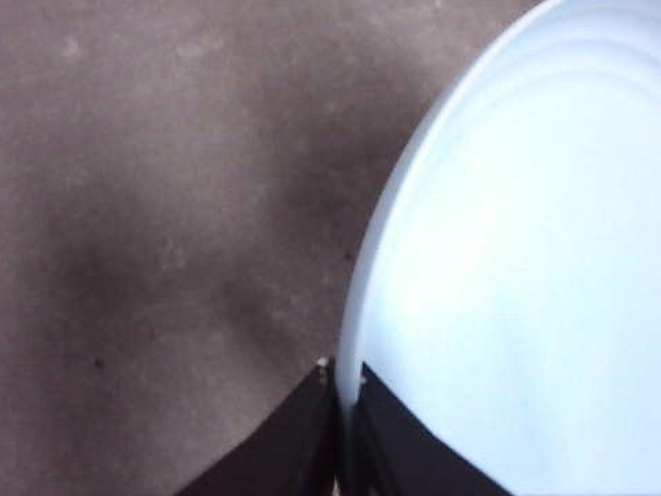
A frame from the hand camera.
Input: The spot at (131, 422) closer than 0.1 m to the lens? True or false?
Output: false
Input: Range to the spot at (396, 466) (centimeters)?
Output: around 8.6 cm
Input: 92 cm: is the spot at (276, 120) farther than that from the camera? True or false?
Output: false
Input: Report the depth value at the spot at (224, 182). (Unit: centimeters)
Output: around 37.3 cm
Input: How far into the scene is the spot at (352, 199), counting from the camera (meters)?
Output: around 0.381 m
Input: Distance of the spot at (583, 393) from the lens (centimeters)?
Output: around 18.9 cm
